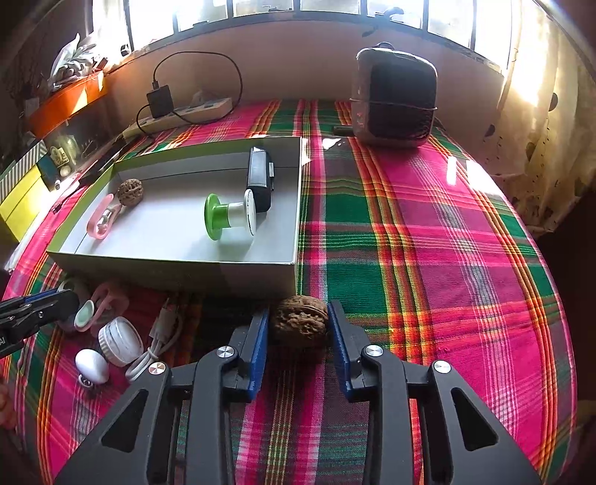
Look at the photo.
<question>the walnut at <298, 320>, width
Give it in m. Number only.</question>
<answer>0.03</answer>
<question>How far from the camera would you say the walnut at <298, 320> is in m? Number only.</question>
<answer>0.10</answer>
